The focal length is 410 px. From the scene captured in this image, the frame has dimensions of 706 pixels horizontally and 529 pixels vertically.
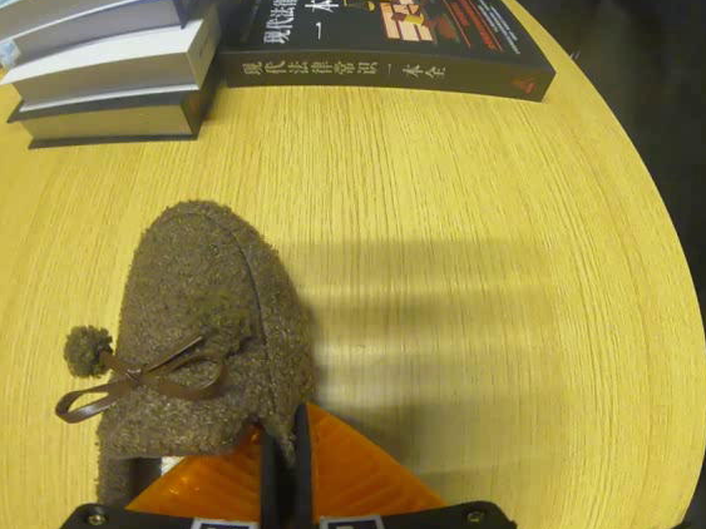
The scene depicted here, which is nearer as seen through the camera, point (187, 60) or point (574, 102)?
point (187, 60)

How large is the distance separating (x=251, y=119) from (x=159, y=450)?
259 mm

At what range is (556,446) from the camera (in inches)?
7.49

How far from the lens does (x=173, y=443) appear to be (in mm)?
105

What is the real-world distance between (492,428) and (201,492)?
160 mm

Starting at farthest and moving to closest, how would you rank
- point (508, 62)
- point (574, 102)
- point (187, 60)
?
1. point (574, 102)
2. point (508, 62)
3. point (187, 60)

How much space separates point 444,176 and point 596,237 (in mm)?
120

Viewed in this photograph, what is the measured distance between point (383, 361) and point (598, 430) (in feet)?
0.477

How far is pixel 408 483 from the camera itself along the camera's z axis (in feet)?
0.308

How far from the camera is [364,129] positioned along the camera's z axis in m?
0.278

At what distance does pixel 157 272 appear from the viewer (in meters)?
0.143

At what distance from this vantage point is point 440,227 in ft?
0.807

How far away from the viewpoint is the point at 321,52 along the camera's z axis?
0.878 ft

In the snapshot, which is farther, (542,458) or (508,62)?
(508,62)

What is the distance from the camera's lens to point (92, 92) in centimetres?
22.9

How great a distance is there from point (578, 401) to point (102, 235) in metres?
0.318

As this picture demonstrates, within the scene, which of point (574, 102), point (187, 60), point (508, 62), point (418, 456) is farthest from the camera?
point (574, 102)

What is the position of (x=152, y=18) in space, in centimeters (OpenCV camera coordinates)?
(-13.0, -19.5, 20.9)

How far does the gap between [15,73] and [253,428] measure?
0.330m

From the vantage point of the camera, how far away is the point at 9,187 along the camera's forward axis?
0.244m

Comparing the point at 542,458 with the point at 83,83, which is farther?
the point at 83,83

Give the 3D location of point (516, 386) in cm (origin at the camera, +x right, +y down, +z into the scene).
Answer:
(9.1, 7.6, 20.6)

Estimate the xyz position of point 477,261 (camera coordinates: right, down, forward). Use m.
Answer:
(0.074, -0.002, 0.238)
